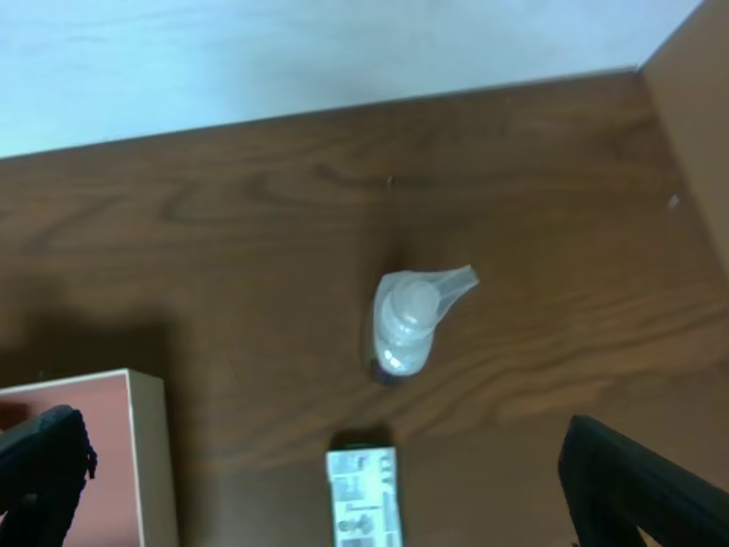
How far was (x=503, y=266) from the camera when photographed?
20.03 inches

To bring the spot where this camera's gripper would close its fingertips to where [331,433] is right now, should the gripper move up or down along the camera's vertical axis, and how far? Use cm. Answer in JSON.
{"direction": "down", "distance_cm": 11.0}

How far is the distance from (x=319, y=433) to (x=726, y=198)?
461 mm

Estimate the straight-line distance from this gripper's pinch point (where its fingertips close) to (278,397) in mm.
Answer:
368

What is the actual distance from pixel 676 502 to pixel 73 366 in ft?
1.584

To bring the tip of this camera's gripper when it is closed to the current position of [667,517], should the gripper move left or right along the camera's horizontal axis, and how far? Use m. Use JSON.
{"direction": "right", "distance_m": 0.051}

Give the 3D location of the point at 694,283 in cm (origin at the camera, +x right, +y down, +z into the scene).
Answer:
(33.0, 1.0, 52.6)

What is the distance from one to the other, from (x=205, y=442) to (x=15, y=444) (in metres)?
0.387

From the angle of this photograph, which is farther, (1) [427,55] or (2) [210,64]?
(1) [427,55]

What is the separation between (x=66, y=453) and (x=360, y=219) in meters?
0.437

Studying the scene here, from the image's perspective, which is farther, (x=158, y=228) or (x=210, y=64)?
(x=158, y=228)

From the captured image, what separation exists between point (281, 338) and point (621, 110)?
457 millimetres

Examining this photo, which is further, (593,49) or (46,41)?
(593,49)

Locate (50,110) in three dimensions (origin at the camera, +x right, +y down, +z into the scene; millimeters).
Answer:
(-290, -151, 427)

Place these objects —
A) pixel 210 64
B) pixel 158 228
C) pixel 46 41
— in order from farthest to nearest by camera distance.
1. pixel 158 228
2. pixel 210 64
3. pixel 46 41

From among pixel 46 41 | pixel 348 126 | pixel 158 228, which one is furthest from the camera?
pixel 348 126

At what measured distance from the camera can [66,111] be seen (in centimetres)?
43.5

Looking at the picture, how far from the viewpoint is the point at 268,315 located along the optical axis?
18.46 inches

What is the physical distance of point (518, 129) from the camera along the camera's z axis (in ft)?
1.832

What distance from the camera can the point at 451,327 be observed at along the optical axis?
485 millimetres

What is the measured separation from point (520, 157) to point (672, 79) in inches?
7.17

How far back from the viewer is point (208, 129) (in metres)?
0.518

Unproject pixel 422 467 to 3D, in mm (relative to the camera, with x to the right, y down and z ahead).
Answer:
(51, 172, 444)

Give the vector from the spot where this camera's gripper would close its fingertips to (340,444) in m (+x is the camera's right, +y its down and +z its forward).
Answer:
(-0.013, 0.119, 0.347)

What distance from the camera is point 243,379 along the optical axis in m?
0.448

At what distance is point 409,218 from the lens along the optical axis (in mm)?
514

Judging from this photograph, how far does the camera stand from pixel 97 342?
443 millimetres
